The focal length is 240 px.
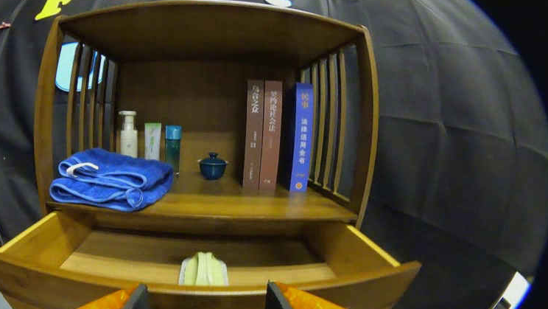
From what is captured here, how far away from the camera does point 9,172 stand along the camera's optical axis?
2.000ft

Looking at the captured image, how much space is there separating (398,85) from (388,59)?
5.93 inches

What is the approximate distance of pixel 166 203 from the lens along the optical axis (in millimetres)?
346

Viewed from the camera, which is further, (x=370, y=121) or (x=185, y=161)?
(x=185, y=161)

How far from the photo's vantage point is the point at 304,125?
0.514 metres

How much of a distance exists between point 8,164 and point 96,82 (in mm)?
875

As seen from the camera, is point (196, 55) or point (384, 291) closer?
point (384, 291)

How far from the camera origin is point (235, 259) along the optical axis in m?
0.385

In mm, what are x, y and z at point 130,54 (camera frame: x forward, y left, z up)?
(486, 335, 309)

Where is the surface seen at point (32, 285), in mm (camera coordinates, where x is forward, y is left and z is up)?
(104, 222, -138)

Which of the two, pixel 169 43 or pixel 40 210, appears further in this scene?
pixel 40 210

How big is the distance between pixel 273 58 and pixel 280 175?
13.71 inches

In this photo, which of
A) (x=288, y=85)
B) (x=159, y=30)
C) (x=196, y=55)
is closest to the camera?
(x=159, y=30)

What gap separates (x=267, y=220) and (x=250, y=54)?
466 millimetres

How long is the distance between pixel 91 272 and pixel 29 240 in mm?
123

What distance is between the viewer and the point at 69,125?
12.76 inches

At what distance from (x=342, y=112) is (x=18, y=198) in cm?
137.8

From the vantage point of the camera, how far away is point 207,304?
155mm

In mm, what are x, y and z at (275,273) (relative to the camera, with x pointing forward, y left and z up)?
(359, -14, -223)

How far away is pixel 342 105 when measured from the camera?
46.4 centimetres

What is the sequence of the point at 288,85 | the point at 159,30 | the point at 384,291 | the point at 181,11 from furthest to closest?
the point at 288,85 → the point at 159,30 → the point at 181,11 → the point at 384,291

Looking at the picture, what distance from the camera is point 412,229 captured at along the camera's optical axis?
0.765 meters

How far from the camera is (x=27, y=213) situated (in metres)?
0.673
